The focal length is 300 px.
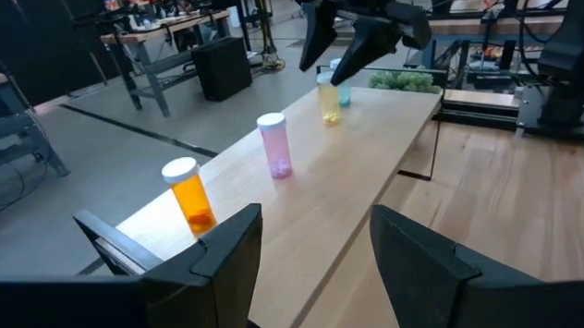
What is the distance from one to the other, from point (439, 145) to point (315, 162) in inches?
14.43

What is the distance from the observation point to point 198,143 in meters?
2.607

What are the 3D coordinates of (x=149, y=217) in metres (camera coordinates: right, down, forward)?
(-0.133, 0.050, 0.279)

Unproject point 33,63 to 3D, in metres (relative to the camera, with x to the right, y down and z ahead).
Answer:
(-3.124, -1.218, 3.625)

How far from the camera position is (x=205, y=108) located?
3309mm

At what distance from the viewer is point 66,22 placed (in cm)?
376.8

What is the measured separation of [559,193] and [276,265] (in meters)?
0.449

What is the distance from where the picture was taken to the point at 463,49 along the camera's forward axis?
95.23 inches

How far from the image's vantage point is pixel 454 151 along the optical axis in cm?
54.6

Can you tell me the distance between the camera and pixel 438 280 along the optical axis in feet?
0.218

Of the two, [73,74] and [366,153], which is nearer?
[366,153]

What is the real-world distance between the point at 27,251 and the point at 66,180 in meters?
0.790

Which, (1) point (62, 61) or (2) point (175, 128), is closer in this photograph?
(2) point (175, 128)

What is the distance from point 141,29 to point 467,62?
3226 millimetres

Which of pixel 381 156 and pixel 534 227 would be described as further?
pixel 534 227

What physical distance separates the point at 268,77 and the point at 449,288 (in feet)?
13.372

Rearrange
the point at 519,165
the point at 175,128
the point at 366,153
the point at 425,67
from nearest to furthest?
the point at 366,153 → the point at 519,165 → the point at 425,67 → the point at 175,128

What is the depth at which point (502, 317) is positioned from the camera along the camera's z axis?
0.162ft

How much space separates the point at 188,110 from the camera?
332.3 cm

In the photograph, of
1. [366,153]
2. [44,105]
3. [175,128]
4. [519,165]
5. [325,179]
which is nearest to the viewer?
[325,179]

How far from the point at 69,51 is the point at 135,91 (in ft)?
4.191

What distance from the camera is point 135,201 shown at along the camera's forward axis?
202.1cm

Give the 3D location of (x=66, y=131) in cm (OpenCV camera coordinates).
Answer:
(-251.3, -36.1, 333.7)
